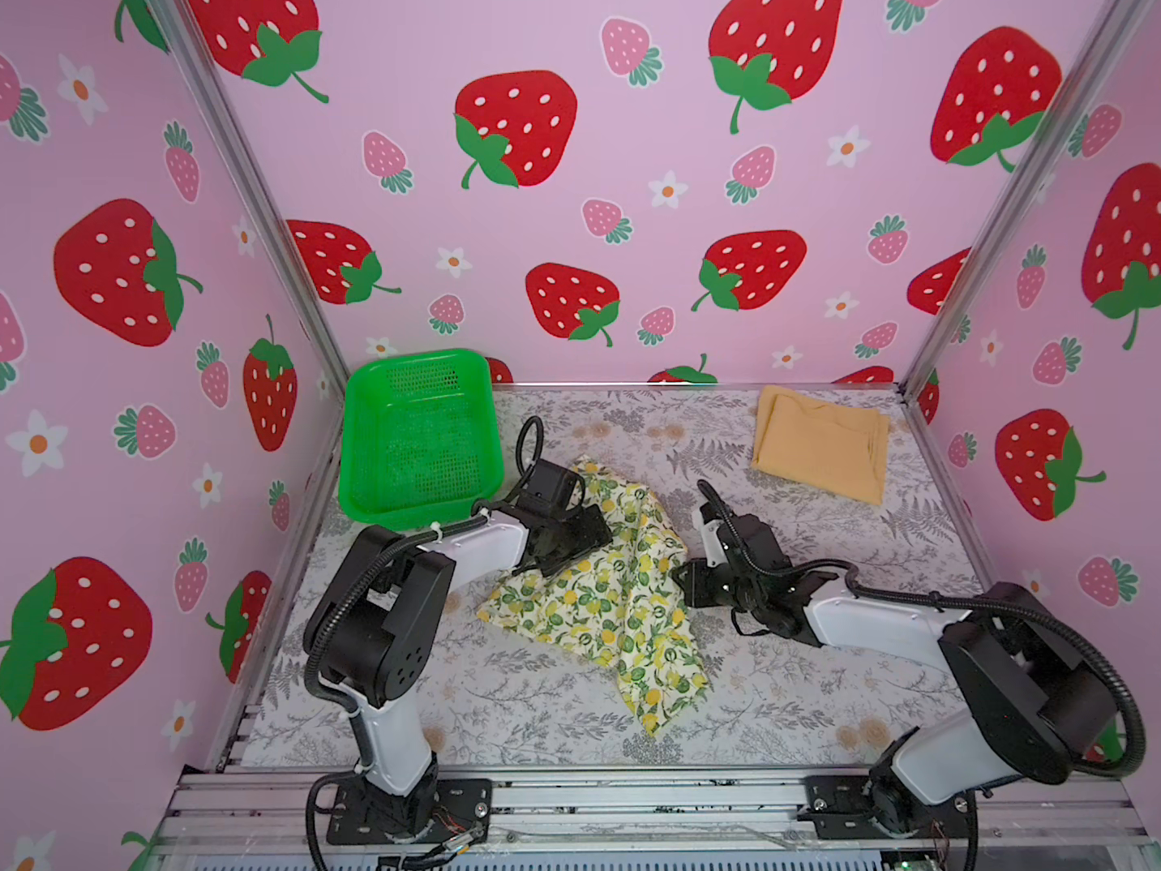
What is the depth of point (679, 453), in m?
1.130
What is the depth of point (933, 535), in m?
1.020
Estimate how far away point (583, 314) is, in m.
1.144
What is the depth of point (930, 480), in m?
1.097
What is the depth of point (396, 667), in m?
0.490
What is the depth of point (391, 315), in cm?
113.1
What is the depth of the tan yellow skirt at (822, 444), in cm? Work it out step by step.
True size ≈ 25.2 cm
Edges: (757, 426), (888, 463)
Apparent size = √((888 - 757)² + (463 - 426)²) = 136 px
Focal length ≈ 590 px
Distance from the camera = focal length · true size / apparent size = 590 · 25.2 / 136 = 109.3 cm
